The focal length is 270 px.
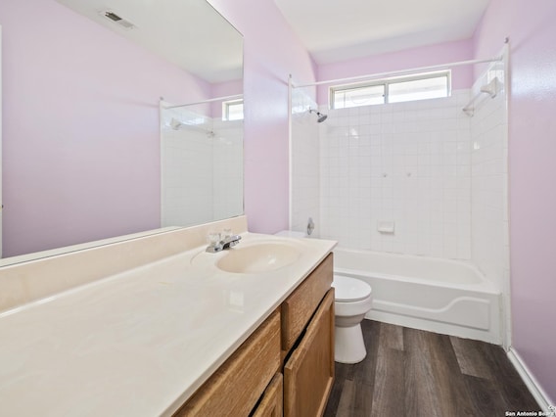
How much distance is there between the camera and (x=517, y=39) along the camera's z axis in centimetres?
160

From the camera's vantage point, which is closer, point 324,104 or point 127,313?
point 127,313

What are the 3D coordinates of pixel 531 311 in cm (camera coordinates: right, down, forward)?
(134, 55, 144)

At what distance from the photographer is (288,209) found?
227 cm

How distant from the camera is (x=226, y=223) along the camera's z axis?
1.47 meters

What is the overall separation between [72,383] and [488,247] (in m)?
2.59

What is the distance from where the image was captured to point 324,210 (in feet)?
10.3

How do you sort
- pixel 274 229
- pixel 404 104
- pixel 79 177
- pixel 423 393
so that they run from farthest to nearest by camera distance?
pixel 404 104 → pixel 274 229 → pixel 423 393 → pixel 79 177

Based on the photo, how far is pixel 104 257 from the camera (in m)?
0.85

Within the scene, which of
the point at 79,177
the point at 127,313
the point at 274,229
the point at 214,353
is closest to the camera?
the point at 214,353

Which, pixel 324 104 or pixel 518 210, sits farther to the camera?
pixel 324 104

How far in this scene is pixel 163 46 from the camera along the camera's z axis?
1100mm

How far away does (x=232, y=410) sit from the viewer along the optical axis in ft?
1.70

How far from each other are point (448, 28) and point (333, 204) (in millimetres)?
1916

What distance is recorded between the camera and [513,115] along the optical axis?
1642mm

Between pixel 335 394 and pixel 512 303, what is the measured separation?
124cm

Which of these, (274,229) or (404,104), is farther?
(404,104)

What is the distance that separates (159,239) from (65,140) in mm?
445

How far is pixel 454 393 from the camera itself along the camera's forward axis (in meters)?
1.41

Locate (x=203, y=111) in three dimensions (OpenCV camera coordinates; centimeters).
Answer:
(-37, -48, 133)

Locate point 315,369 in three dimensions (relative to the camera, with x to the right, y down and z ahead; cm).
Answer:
(14, 62, 104)

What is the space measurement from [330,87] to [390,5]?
1079mm

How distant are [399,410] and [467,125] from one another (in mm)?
2487
